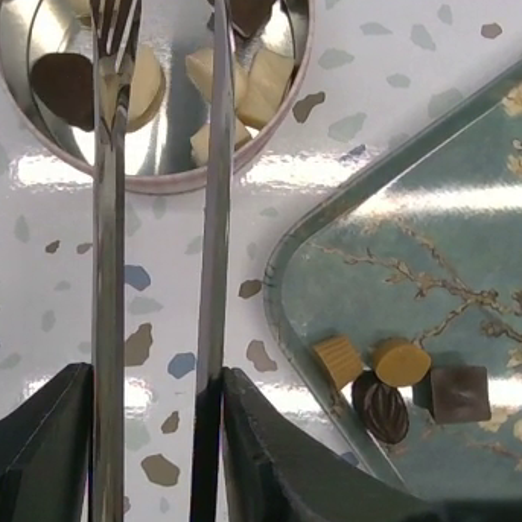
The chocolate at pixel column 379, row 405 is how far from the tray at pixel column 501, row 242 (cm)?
It's about 10.2 cm.
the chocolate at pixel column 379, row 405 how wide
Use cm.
Maybe 2.3 cm.
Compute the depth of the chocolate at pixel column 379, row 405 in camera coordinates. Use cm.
28.6 cm from the camera.
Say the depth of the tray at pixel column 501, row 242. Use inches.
Roughly 11.6 in.
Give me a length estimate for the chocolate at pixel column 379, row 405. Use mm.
Best guess, 36 mm.
